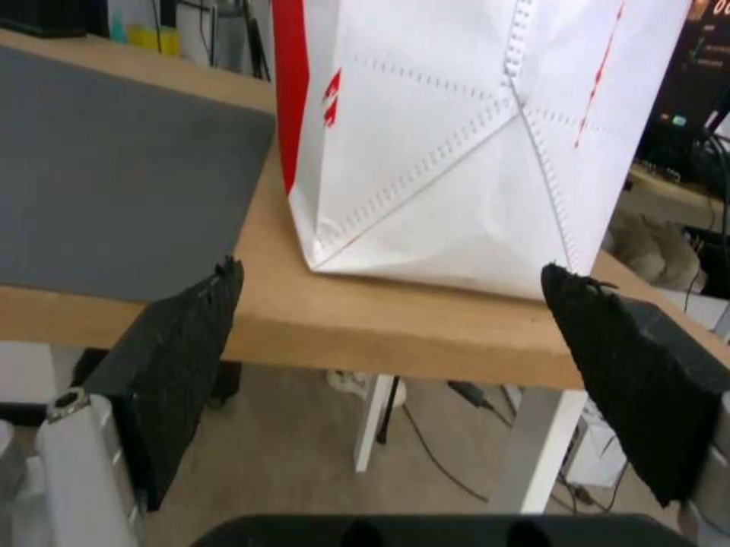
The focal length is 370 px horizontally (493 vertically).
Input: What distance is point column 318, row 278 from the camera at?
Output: 21.6cm
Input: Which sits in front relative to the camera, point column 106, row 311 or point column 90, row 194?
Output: Point column 106, row 311
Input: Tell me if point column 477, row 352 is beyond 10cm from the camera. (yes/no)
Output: Yes
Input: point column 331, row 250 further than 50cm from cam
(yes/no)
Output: No
